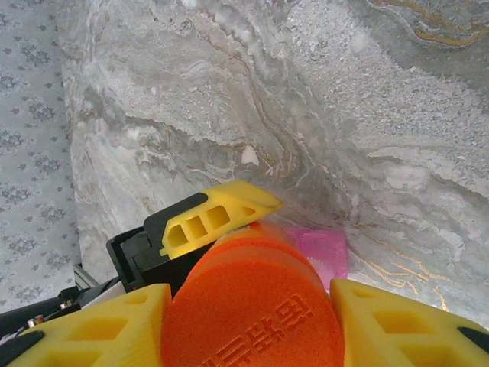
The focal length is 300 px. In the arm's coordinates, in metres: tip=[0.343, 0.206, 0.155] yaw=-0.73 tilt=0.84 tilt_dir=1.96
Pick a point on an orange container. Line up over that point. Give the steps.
Orange container: pixel (252, 306)
Going straight down, the gripper lands at: (248, 296)
Gap right in the image ≈ 0.012 m
Gap up in the image ≈ 0.005 m (measured parallel to the ground, though from here the point appears below the landing spot)
Image right, in the arm's axes = (cos(yaw), sin(yaw)) = (cos(-0.73), sin(-0.73)) = (0.745, -0.667)
Image up, in the arm's axes = (-sin(yaw), cos(yaw)) = (0.667, 0.745)
Move = gap right * image right + gap up * image up = 0.012 * (0.745, -0.667) + 0.005 * (0.667, 0.745) = (0.012, -0.004) m
Target = tip + move = (0.343, 0.206) + (0.012, -0.004) = (0.355, 0.202) m
Length of the move = sqrt(0.012^2 + (-0.004)^2) = 0.013 m
Lined up before the move (within 0.02 m)? 0.013 < 0.02, so yes
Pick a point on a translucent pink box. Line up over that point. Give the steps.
Translucent pink box: pixel (323, 246)
Going straight down, the gripper lands at: (248, 296)
Gap right in the image ≈ -0.044 m (measured parallel to the ground, though from here the point appears right of the landing spot)
Gap up in the image ≈ -0.022 m (measured parallel to the ground, though from here the point appears above the landing spot)
Image right, in the arm's axes = (cos(yaw), sin(yaw)) = (cos(-0.73), sin(-0.73)) = (0.745, -0.667)
Image up, in the arm's axes = (-sin(yaw), cos(yaw)) = (0.667, 0.745)
Move = gap right * image right + gap up * image up = -0.044 * (0.745, -0.667) + (-0.022) * (0.667, 0.745) = (-0.047, 0.013) m
Target = tip + move = (0.343, 0.206) + (-0.047, 0.013) = (0.296, 0.219) m
Length of the move = sqrt((-0.047)^2 + 0.013^2) = 0.049 m
Lined up before the move (within 0.02 m)? 0.049 >= 0.02, so no
